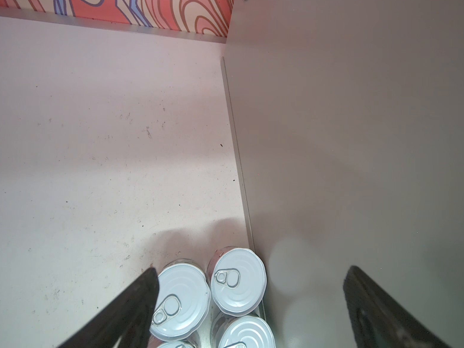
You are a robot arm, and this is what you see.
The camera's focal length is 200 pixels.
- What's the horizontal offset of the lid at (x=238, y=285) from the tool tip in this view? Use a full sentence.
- The horizontal offset in the image from the tool tip to the lid at (x=238, y=285) is 1.5cm to the left.
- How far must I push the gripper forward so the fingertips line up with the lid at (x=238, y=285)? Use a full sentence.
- Looking down the gripper's axis, the fingertips are behind the lid at (x=238, y=285) by 10.5cm.
